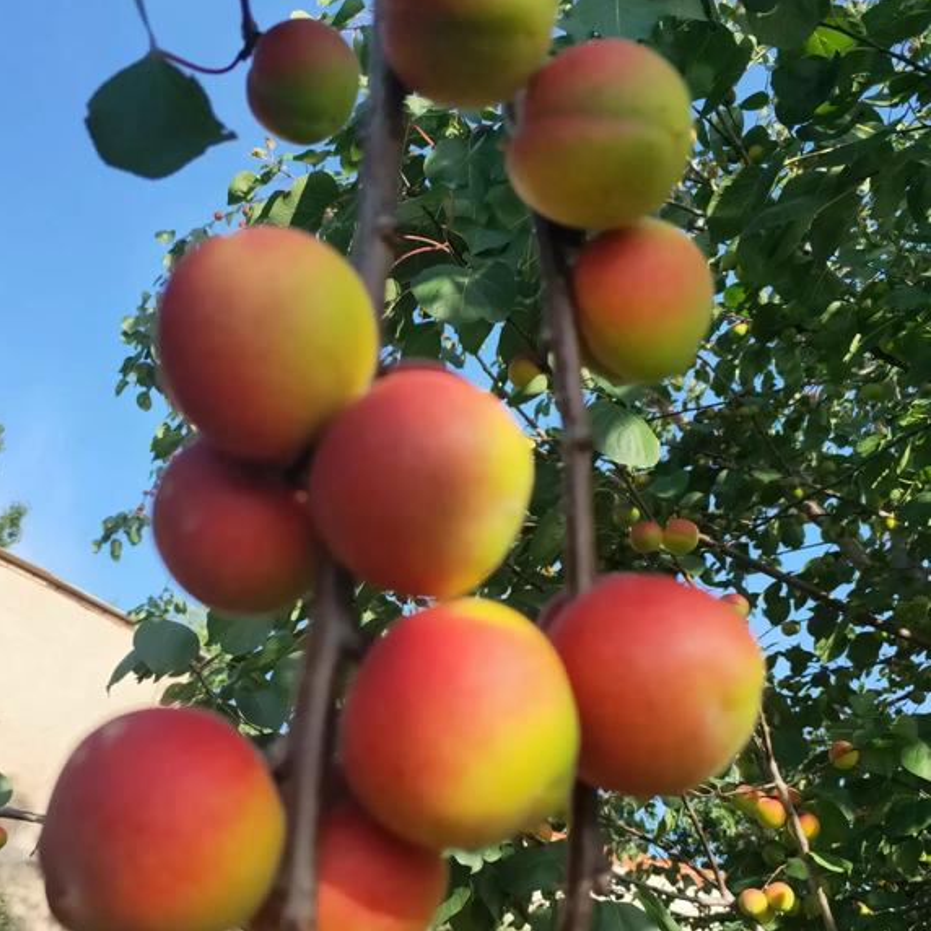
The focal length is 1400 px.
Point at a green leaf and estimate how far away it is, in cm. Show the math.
Pixel: (152, 119)
Opposite edges: (88, 113), (231, 134)
Size in the image = sqrt((231 - 88)**2 + (134 - 113)**2) = 145 px
Physical size ~ 4.0 cm
Distance = focal length * physical size / size in the image = 1400 * 4.0 / 145 = 38.6 cm
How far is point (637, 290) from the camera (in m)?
0.326
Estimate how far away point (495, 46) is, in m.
0.337
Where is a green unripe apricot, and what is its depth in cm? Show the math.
Pixel: (303, 80)
Opposite edges: (303, 17), (303, 145)
Size in the image = 145 - 17 = 128 px
Physical size ~ 3.7 cm
Distance = focal length * physical size / size in the image = 1400 * 3.7 / 128 = 40.5 cm
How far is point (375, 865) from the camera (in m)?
0.276
